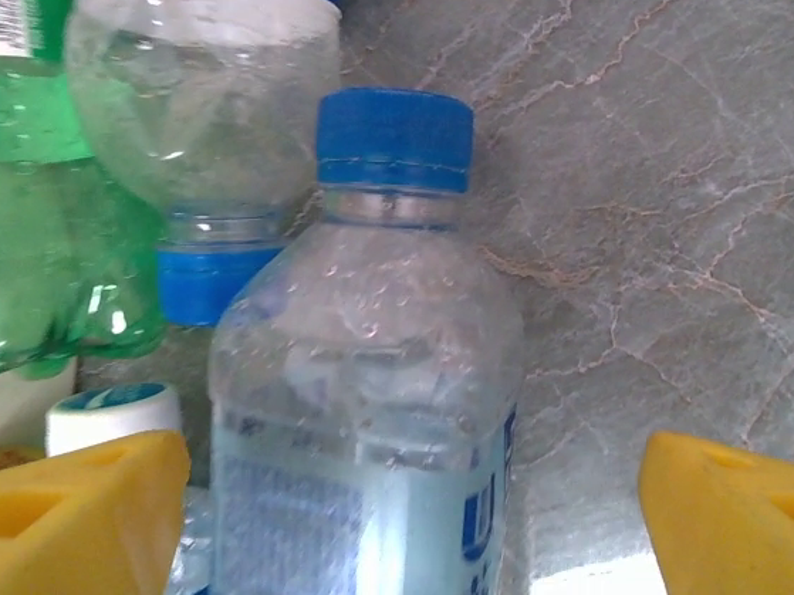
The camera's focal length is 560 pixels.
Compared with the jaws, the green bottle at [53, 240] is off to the left.
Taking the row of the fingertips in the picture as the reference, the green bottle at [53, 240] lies above it.
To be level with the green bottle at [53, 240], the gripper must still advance 0.045 m.
